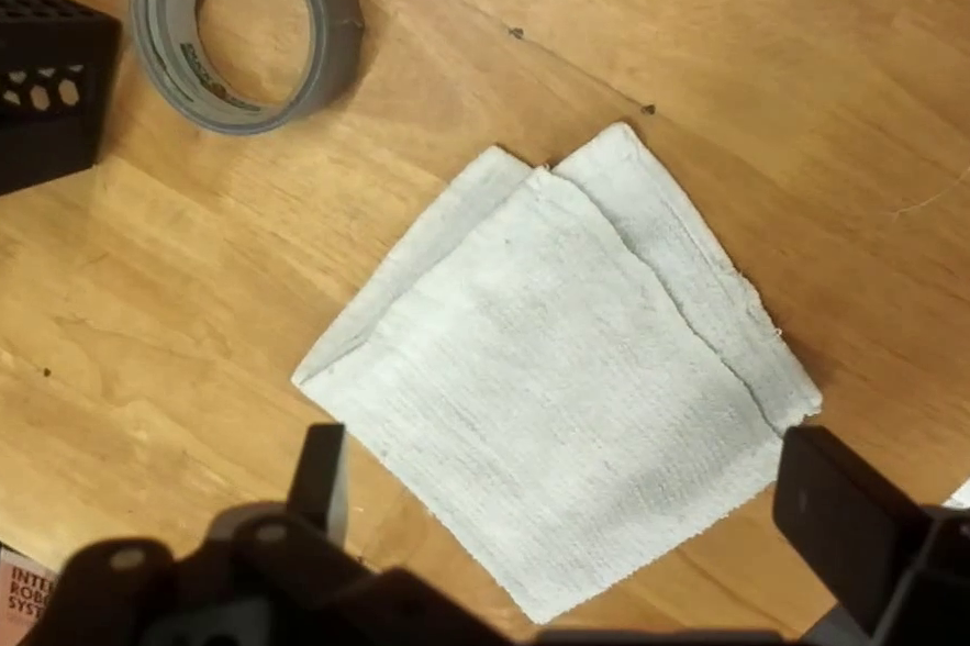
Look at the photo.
### Determine whether the towel at [554, 366] is narrower than 0.12 metres. Write 1 for yes and 0 for no.
0

### distance from camera to the towel at [554, 366]? I need it in metres.
0.398 metres.

